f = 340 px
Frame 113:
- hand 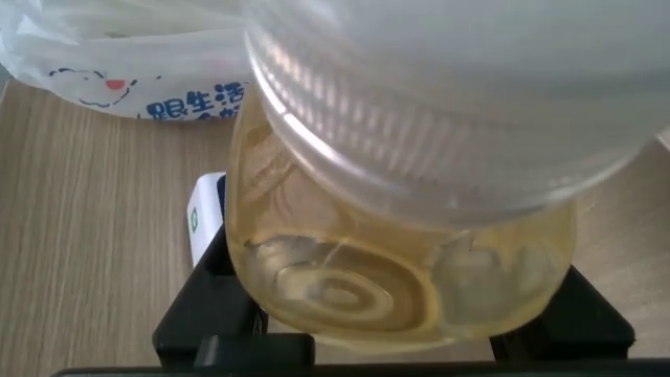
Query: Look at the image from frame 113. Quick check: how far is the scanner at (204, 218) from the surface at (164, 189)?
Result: About 3.4 inches apart.
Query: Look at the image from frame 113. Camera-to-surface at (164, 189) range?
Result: It's 12.2 inches away.
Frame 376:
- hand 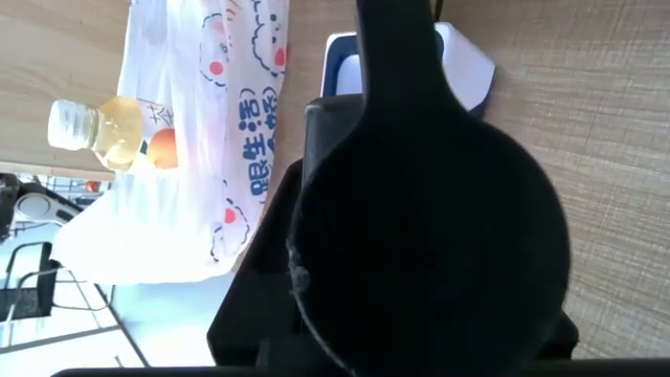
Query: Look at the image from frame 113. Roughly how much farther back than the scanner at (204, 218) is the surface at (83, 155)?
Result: Something like 1.8 inches.
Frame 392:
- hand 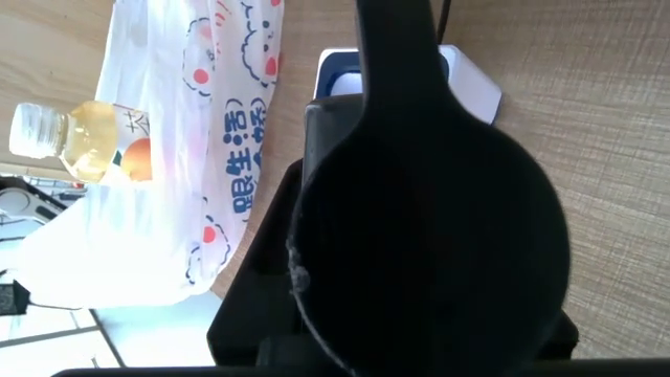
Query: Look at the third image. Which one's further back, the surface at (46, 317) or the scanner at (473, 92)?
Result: Looks like the surface at (46, 317).
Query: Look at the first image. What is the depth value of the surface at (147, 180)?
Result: I'd estimate 12.1 inches.
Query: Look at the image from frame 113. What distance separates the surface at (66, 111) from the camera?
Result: The depth is 12.3 inches.
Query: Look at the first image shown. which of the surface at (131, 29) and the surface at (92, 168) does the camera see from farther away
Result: My answer is the surface at (131, 29).
